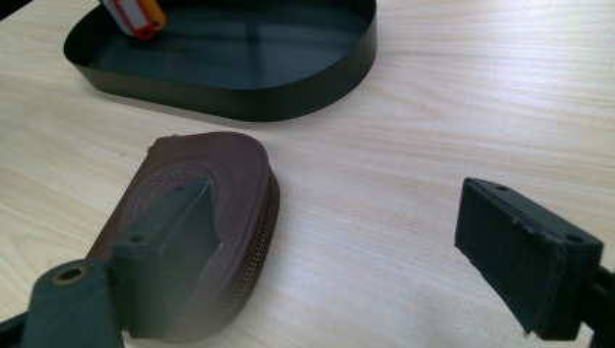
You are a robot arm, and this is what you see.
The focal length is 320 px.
Along the camera's viewing axis, the surface at (x=511, y=47) is 218 mm out.
Behind the surface at (x=488, y=94), at a greater camera distance, sits the surface at (x=109, y=23), by 138 mm.
The estimated depth of the surface at (x=354, y=282) from the camera is 147 mm.
The distance between the lens and the surface at (x=251, y=47) is 275 mm.
Of the pair the surface at (x=486, y=87) and the surface at (x=142, y=116), the one farther out is the surface at (x=142, y=116).
